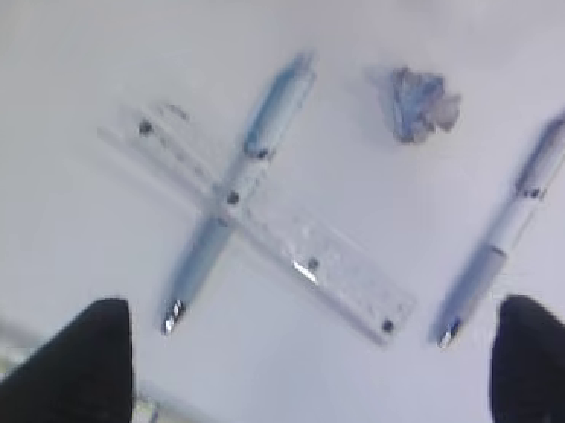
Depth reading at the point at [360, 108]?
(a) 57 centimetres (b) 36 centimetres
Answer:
(b)
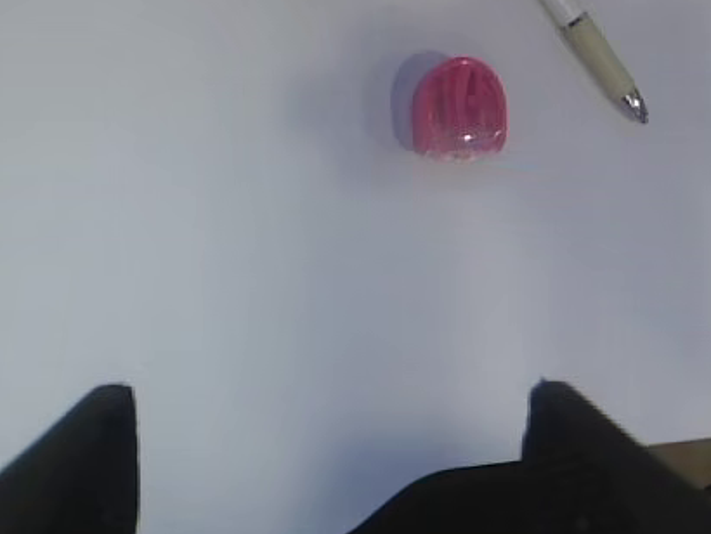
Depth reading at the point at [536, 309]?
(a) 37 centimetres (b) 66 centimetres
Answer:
(a)
